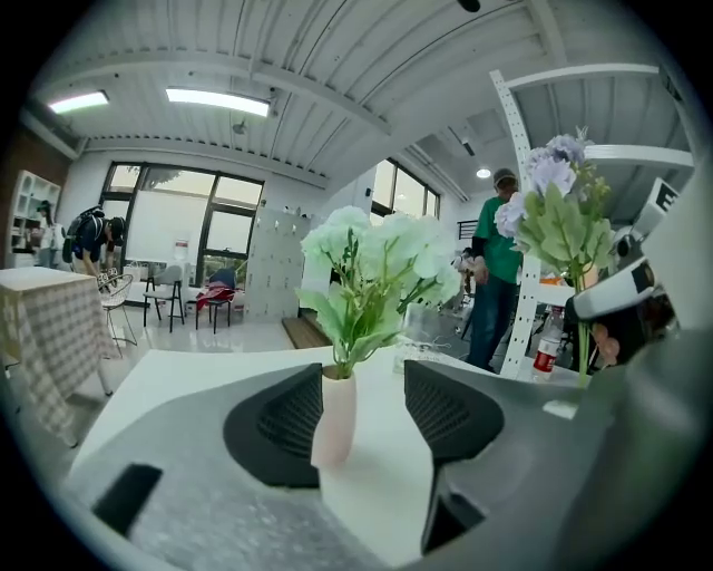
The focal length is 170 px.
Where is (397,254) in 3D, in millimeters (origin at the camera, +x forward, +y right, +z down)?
(131, 30, -23)

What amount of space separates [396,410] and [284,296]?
105.95 inches

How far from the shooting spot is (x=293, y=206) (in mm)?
2926

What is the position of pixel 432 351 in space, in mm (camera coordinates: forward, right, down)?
(495, 234, 218)

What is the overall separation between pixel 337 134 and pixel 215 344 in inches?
121.19

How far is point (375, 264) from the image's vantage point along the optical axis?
0.138 metres

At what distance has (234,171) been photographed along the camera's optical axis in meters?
2.307

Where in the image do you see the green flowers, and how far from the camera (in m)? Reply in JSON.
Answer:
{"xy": [373, 262], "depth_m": 0.138}

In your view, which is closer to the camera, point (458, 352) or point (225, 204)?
point (458, 352)

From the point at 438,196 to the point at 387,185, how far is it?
8.353 ft

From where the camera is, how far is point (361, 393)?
291 mm

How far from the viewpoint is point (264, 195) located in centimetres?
261.5

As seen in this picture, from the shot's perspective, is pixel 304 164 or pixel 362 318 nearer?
pixel 362 318

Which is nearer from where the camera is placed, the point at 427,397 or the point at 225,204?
the point at 427,397

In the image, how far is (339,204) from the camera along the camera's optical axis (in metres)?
3.447

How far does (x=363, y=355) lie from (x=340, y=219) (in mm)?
123

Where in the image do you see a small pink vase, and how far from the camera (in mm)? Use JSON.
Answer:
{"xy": [333, 419], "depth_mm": 141}

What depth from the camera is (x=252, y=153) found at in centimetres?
228.6

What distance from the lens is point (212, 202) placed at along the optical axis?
2.353 meters
